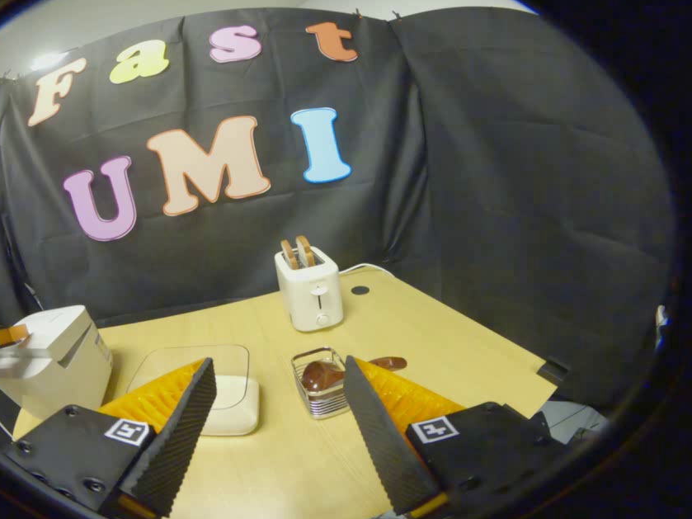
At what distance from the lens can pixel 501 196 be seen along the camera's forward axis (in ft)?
2.672

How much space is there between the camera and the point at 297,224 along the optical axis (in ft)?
2.938

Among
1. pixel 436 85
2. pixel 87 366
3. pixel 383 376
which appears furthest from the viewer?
pixel 436 85

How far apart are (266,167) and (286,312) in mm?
531

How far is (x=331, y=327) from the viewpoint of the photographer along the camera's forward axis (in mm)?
632

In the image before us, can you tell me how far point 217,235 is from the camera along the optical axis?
78.8 cm

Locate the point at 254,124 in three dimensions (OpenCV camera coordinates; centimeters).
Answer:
(-27.9, -51.8, 73.6)

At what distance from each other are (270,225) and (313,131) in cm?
41.3

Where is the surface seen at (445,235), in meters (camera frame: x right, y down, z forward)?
(0.430, -0.110, 1.062)

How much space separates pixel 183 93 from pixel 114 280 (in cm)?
78.6

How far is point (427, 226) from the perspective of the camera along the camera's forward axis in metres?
1.097

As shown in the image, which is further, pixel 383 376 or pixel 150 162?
pixel 150 162

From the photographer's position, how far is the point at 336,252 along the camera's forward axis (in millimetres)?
967

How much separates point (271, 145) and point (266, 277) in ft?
1.728

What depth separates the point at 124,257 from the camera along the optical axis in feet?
2.124

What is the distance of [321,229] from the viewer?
3.036 ft

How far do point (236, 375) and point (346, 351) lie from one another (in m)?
0.237

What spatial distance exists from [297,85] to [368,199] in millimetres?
558

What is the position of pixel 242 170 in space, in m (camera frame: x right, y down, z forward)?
(-0.323, -0.331, 0.761)

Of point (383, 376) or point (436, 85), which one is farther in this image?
point (436, 85)

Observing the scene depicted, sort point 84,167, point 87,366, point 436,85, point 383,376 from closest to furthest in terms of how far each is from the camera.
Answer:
point 383,376
point 87,366
point 84,167
point 436,85

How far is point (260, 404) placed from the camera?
0.389 metres

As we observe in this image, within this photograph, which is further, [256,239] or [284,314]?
[256,239]
